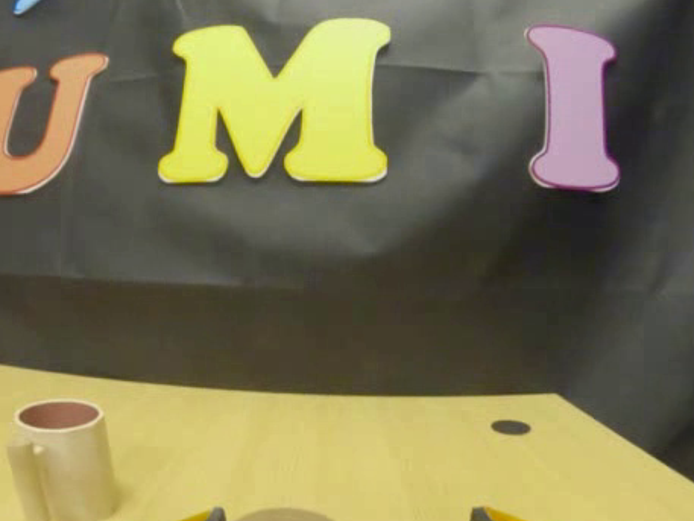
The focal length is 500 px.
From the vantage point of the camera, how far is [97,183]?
73.1 cm

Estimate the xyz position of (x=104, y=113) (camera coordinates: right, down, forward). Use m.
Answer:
(-0.421, -0.299, 0.743)

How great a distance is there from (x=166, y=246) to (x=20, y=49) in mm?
656

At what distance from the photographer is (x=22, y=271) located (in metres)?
0.72

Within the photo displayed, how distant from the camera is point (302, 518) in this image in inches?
13.73

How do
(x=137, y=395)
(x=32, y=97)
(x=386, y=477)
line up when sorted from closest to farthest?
(x=386, y=477) → (x=137, y=395) → (x=32, y=97)

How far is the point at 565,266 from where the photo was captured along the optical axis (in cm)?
68.7

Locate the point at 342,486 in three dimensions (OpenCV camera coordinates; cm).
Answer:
(-0.5, 24.0, 41.3)

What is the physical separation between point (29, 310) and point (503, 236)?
2.613 feet

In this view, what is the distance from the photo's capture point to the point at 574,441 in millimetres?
510

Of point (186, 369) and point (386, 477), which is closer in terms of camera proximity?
point (386, 477)

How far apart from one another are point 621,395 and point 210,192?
2.508ft

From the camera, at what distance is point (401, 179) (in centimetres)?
69.4

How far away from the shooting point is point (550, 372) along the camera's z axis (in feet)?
2.33

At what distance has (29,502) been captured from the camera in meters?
0.26

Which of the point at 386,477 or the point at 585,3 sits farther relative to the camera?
the point at 585,3

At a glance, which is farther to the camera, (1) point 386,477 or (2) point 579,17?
(2) point 579,17

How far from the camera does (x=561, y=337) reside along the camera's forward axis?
702 millimetres

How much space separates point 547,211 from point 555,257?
79mm

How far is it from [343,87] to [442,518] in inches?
25.96

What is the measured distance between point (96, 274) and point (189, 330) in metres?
0.19

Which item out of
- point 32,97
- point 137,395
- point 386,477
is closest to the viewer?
point 386,477

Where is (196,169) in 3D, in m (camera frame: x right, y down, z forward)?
(-0.234, -0.164, 0.726)
